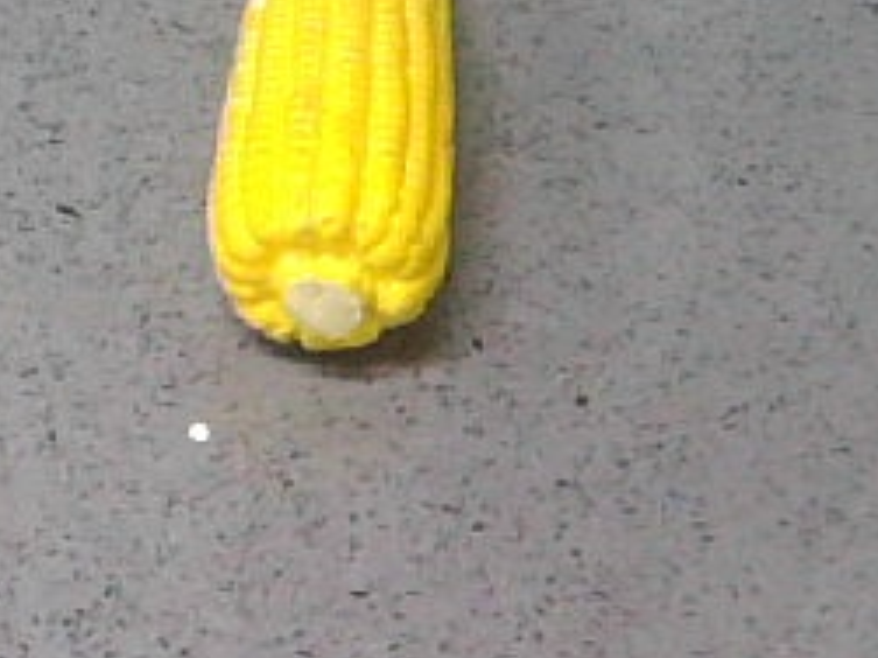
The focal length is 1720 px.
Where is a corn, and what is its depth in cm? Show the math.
Pixel: (337, 138)
Edge pixels: (232, 82), (452, 82)
Apparent size = 452 − 232 = 220 px
Real size ≈ 4.9 cm
Distance from the camera = focal length × real size / apparent size = 1720 × 4.9 / 220 = 38.3 cm
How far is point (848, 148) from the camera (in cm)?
42.6
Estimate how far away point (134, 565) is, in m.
0.340
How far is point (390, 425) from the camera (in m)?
0.365
